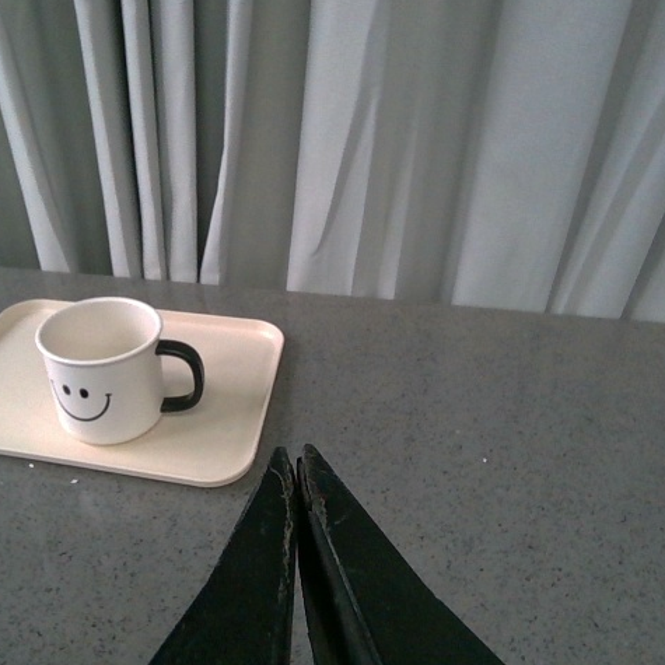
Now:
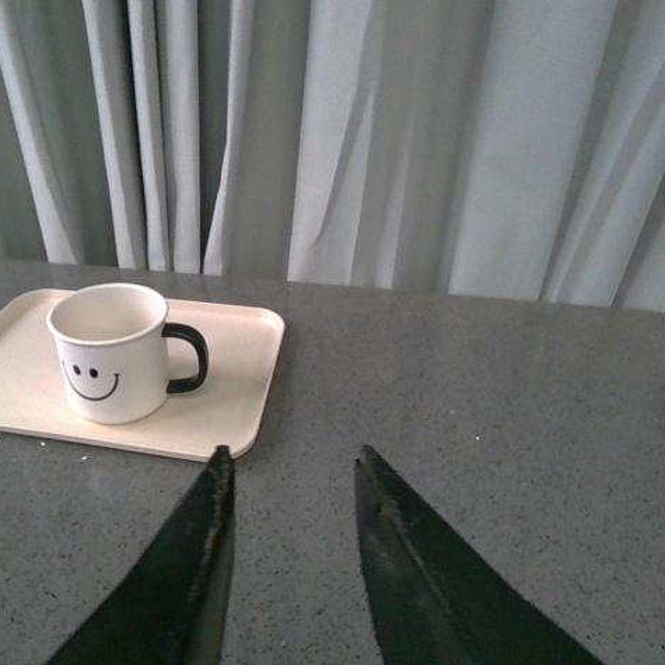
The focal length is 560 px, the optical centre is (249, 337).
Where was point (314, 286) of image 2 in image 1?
[314, 296]
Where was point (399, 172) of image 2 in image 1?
[402, 180]
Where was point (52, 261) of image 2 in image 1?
[45, 269]
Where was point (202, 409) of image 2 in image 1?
[197, 429]
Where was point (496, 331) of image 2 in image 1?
[502, 344]
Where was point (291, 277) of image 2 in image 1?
[291, 287]
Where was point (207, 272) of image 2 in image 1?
[204, 281]
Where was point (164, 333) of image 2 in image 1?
[158, 351]
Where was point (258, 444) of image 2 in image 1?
[256, 467]
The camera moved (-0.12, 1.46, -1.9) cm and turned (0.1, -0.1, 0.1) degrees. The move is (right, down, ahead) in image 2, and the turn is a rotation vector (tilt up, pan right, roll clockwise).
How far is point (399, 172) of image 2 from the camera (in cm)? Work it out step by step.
In image 1: (402, 180)
Lens distortion: small
With the camera's turn undone = (402, 180) rotated by (-0.1, 0.1, -0.1) degrees = (403, 181)
Shift in y = 181 - 172 = 9 px, too small to triangulate
Depth by eye: about 59.0 cm
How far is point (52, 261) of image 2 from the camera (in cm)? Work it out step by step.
In image 1: (45, 269)
Lens distortion: small
With the camera's turn undone = (45, 269) rotated by (-0.1, 0.1, -0.1) degrees = (46, 270)
Shift in y = 270 - 261 = 9 px, too small to triangulate
Depth by eye: about 75.4 cm
